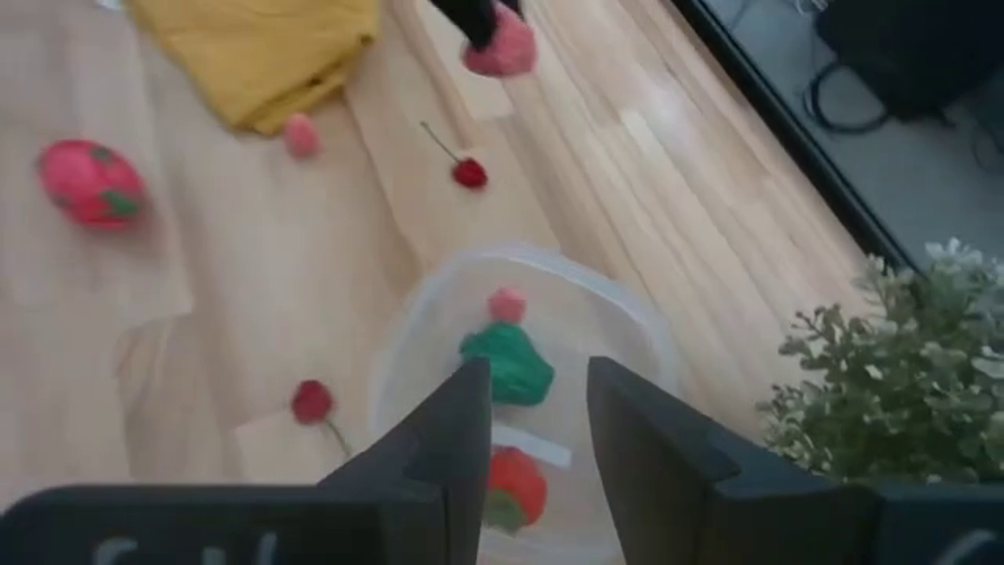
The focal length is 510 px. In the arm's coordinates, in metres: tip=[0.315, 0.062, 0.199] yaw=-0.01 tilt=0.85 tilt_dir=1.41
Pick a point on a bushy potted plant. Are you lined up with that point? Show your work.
Bushy potted plant: pixel (894, 415)
Where the gripper would land if lowered vertically: (454, 485)
Error right in the image ≈ 0.171 m
Error up in the image ≈ 0.017 m
Image right, in the arm's axes = (cos(yaw), sin(yaw)) = (cos(-0.01), sin(-0.01)) = (1.000, -0.010)
Image up, in the arm's axes = (-sin(yaw), cos(yaw)) = (0.010, 1.000)
Move = error right × image right + error up × image up = 0.171 × (1.000, -0.010) + 0.017 × (0.010, 1.000) = (0.171, 0.015) m
Target = tip + move = (0.315, 0.062) + (0.171, 0.015) = (0.486, 0.077) m
Length of the move = √(0.171² + 0.015²) = 0.172 m
Lined up (within 0.02 m)? 0.172 ≥ 0.02, so no
